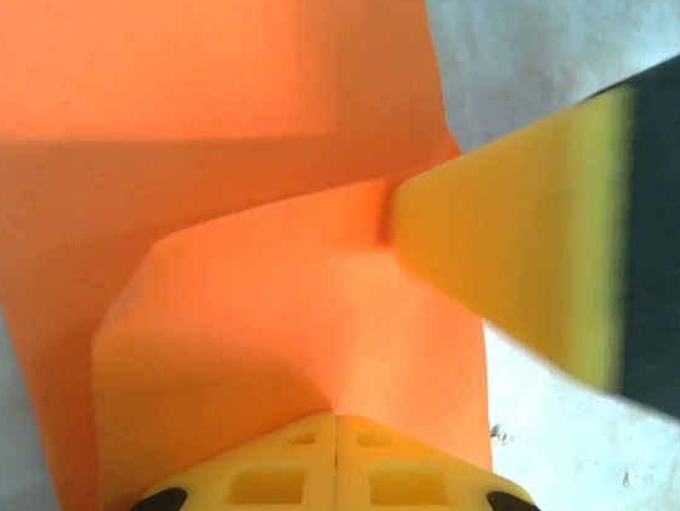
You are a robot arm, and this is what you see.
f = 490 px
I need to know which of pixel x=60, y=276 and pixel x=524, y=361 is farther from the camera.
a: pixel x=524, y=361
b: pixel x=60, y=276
a: pixel x=524, y=361

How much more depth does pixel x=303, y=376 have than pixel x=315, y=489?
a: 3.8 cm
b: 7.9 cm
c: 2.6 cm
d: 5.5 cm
c: 2.6 cm

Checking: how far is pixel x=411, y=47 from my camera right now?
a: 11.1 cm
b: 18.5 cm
a: 11.1 cm

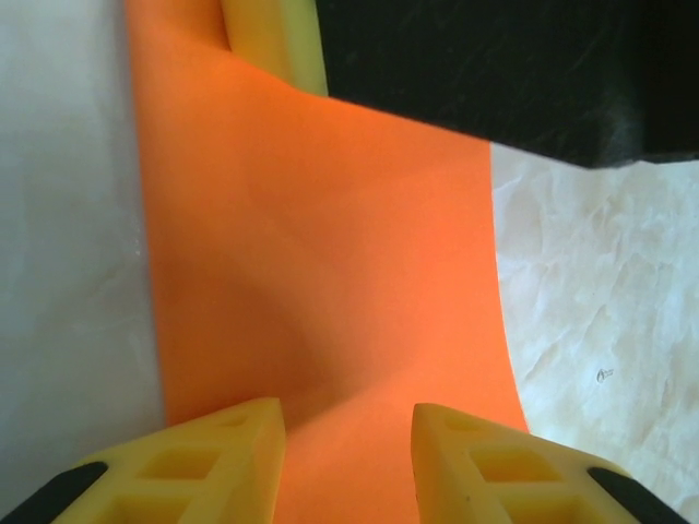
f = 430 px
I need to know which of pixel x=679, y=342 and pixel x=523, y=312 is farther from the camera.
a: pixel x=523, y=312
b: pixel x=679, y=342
b: pixel x=679, y=342

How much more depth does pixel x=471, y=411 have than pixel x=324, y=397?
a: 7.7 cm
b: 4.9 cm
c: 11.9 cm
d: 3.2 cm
d: 3.2 cm

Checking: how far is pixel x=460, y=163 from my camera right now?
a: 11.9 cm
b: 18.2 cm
a: 11.9 cm

